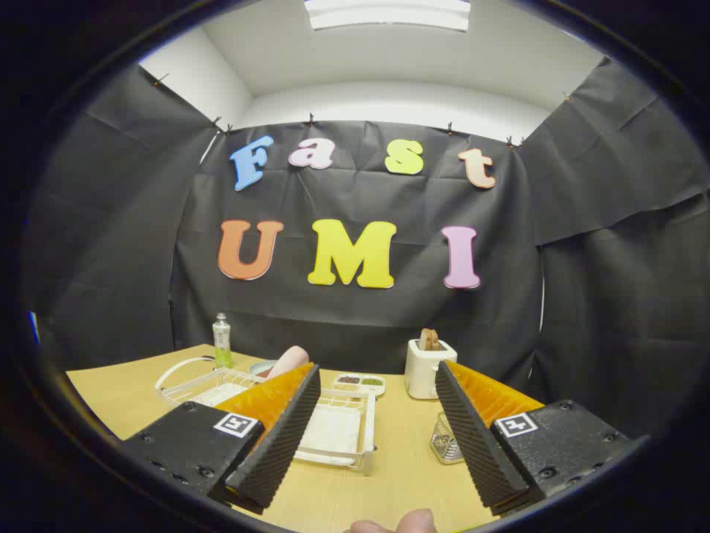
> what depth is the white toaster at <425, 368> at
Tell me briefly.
Approximately 547mm.
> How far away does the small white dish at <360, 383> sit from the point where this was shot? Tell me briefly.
Roughly 642mm.
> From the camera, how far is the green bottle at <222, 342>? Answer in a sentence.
It's roughly 629mm from the lens.
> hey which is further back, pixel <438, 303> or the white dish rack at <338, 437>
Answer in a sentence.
Pixel <438, 303> is deeper.
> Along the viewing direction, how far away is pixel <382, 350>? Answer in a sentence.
That's 854mm.
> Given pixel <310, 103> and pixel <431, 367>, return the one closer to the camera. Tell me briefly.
pixel <431, 367>
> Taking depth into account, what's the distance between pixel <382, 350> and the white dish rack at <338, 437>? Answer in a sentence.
It comes to 537mm.
